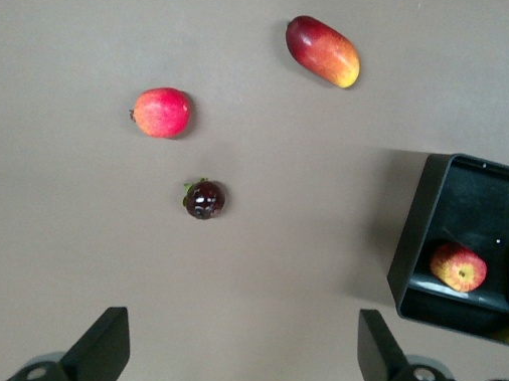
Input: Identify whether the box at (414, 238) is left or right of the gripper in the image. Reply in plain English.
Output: Right, I think.
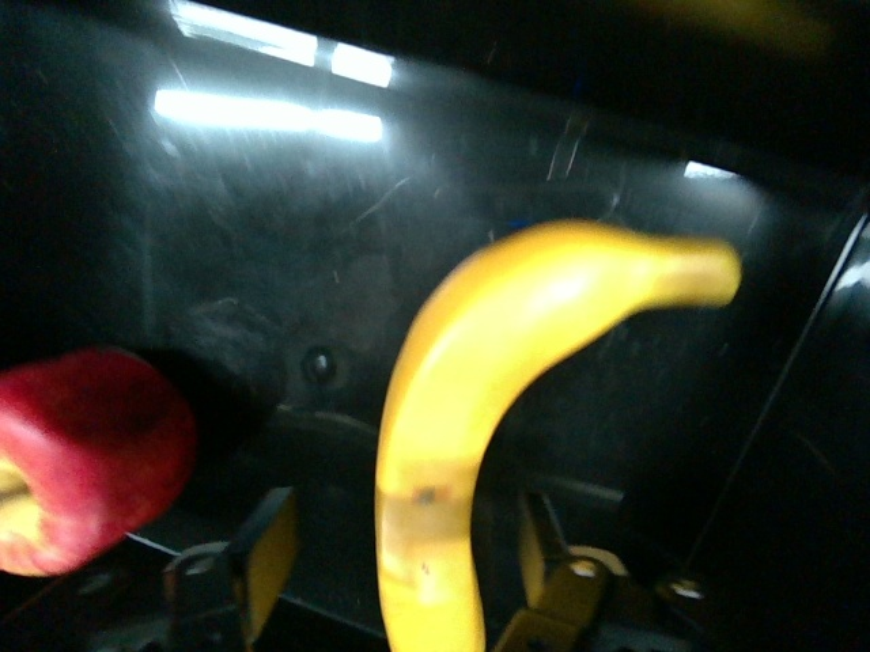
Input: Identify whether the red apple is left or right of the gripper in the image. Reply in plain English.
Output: Left, I think.
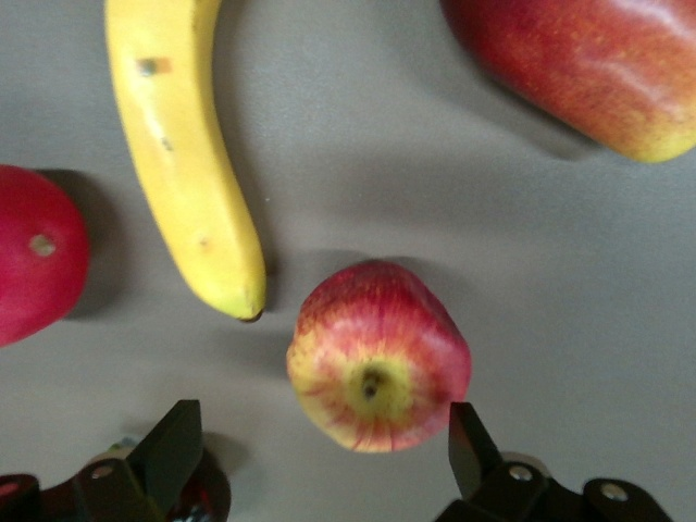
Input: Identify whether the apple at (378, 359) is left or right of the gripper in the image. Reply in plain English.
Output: Right, I think.
